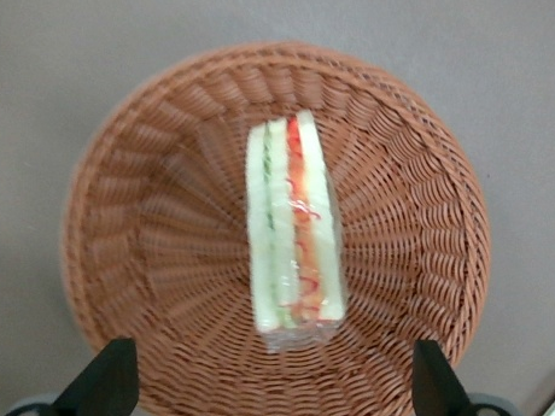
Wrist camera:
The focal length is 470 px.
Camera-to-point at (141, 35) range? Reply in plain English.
Approximately 356 mm.

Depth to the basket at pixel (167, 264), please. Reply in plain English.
Depth: 372 mm.

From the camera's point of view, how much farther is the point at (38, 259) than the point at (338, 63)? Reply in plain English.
By about 99 mm.

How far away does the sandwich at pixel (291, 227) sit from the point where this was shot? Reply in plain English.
Roughly 268 mm from the viewpoint.

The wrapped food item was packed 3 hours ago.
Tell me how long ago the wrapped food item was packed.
It was packed 3 hours ago.

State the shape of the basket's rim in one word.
Round

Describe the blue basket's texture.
The basket is brown rather than blue, and it has a woven texture.

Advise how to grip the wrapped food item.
Grip it gently across its narrow sides so the soft food isn't squashed.

